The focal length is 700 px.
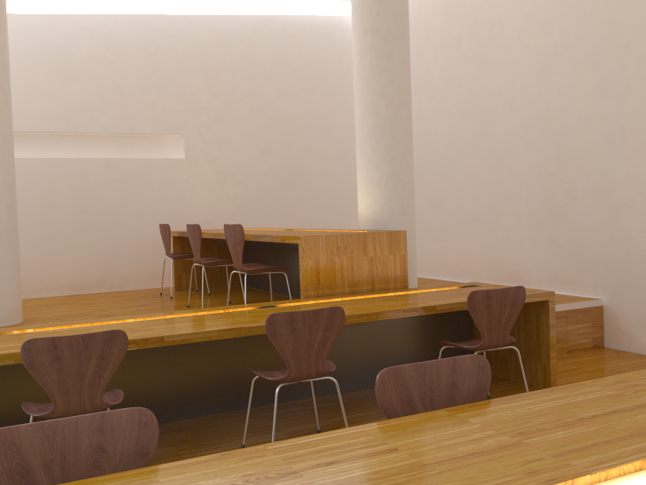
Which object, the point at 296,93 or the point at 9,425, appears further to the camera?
the point at 296,93

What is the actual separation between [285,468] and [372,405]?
269 centimetres

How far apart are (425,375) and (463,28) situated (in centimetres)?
548

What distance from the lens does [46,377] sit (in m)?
2.68

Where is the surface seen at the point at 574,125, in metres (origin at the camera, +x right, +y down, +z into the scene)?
(2.01, -0.93, 5.57)

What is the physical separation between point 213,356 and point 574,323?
281 cm

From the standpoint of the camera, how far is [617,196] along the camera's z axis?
5.23m

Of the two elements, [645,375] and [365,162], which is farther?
[365,162]

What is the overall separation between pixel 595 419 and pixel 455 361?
443 millimetres

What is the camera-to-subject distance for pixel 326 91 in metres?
8.39

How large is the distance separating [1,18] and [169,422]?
3.30 metres

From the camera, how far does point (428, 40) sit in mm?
7294

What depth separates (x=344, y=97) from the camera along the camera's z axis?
335 inches

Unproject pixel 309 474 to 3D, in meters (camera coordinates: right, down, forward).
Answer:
(-0.03, 0.46, 1.41)

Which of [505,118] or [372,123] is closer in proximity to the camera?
[372,123]

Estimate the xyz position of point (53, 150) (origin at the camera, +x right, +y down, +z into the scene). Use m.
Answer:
(-2.77, -0.95, 7.28)

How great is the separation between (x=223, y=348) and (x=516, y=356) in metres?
1.84

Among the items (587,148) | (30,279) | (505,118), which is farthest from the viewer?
(30,279)

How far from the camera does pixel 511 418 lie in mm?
1718

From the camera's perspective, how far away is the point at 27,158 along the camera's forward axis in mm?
6969

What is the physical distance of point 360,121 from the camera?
5139 mm

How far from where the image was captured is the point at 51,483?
1537 millimetres

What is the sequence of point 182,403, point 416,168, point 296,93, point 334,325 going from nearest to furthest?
point 334,325
point 182,403
point 416,168
point 296,93
